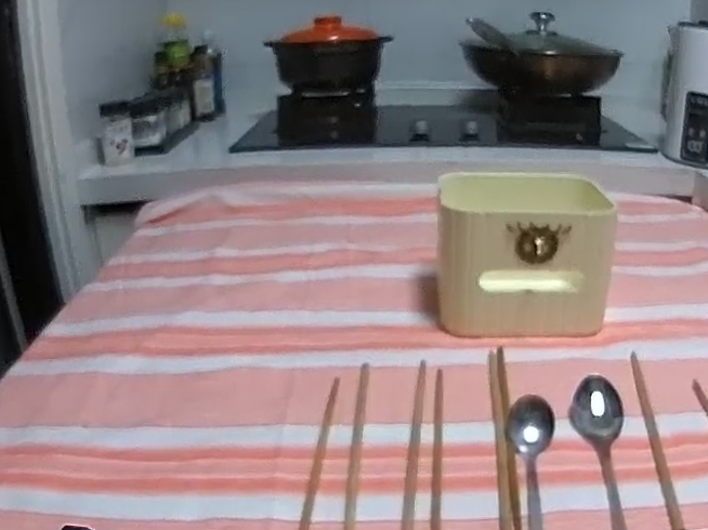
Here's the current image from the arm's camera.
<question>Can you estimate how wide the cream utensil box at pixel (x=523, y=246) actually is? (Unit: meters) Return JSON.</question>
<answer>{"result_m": 0.161}</answer>
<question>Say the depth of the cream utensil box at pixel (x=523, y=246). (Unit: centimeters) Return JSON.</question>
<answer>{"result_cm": 57.6}</answer>
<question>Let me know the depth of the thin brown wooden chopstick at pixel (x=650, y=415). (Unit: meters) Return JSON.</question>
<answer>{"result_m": 0.504}</answer>
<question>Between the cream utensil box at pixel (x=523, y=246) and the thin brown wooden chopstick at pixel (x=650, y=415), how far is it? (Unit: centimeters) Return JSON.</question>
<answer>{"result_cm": 18.4}</answer>
